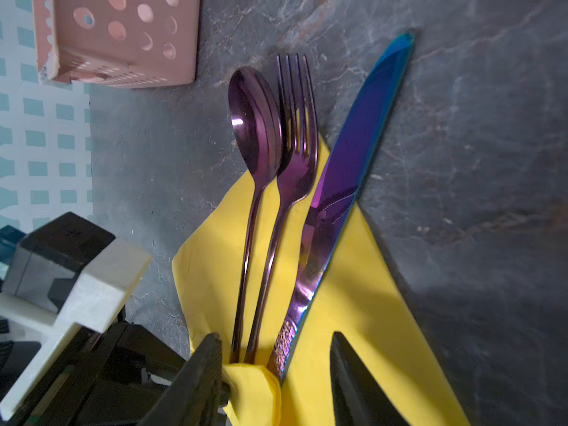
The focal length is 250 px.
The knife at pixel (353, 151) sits 0.100 metres from the camera.
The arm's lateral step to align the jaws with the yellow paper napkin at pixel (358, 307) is 0.037 metres right.
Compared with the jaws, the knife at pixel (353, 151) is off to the right.
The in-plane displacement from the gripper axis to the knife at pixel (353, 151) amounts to 0.033 metres right and 0.062 metres up.
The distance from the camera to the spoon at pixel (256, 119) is 0.116 metres.
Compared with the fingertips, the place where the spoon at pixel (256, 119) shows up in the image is higher.
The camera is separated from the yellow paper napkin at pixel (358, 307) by 0.104 metres.
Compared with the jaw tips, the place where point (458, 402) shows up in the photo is lower.
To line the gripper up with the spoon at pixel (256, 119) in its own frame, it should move 0.007 metres left and 0.071 metres up.
